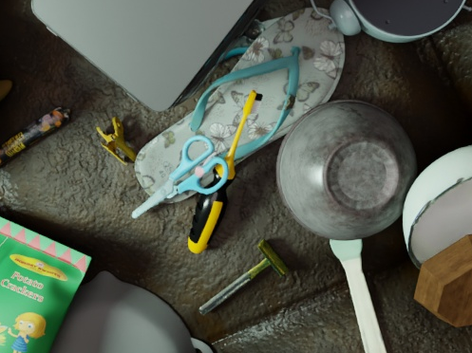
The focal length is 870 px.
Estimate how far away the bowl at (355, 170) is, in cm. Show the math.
Edge pixels: (276, 170), (417, 170)
Physical size across the view ≈ 13.9 cm
Size in the image = 417 - 276 = 141 px
Distance = focal length · physical size / size in the image = 870 · 13.9 / 141 = 85.8 cm
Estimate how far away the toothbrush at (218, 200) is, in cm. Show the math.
Edge pixels: (254, 91), (192, 253)
Physical size across the view ≈ 17.7 cm
Size in the image = √((254 - 192)² + (253 - 91)²) = 173 px
Distance = focal length · physical size / size in the image = 870 · 17.7 / 173 = 89.0 cm
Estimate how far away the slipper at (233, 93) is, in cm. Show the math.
Edge pixels: (139, 185), (336, 30)
Physical size across the view ≈ 25.6 cm
Size in the image = √((336 - 139)² + (185 - 30)²) = 251 px
Distance = focal length · physical size / size in the image = 870 · 25.6 / 251 = 88.7 cm
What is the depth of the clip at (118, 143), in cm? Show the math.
Edge pixels: (111, 118), (133, 162)
Physical size across the view ≈ 5.2 cm
Size in the image = √((133 - 111)² + (162 - 118)²) = 49 px
Distance = focal length · physical size / size in the image = 870 · 5.2 / 49 = 92.3 cm
